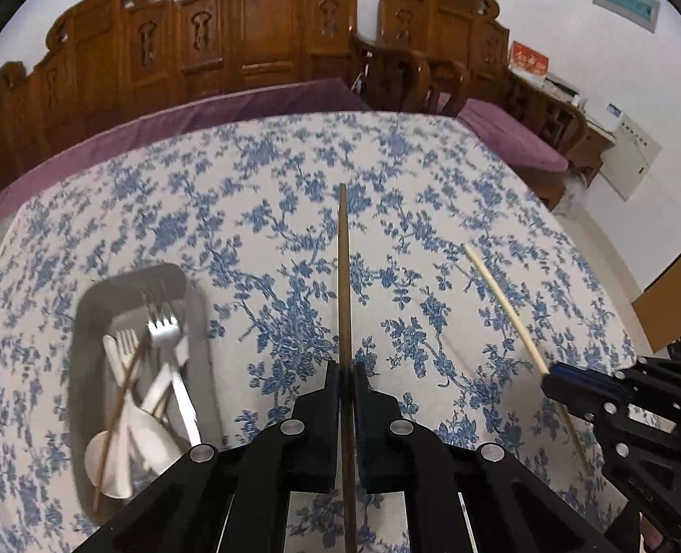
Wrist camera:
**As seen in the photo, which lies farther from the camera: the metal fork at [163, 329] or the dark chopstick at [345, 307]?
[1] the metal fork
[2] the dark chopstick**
[1] the metal fork

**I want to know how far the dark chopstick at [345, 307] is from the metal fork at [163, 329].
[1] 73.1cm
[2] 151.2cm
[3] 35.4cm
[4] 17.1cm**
[4] 17.1cm

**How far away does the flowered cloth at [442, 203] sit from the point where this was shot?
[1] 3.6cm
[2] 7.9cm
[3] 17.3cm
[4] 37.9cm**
[4] 37.9cm

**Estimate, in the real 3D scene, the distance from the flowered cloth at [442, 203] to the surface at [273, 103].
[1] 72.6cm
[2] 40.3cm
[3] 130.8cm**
[1] 72.6cm

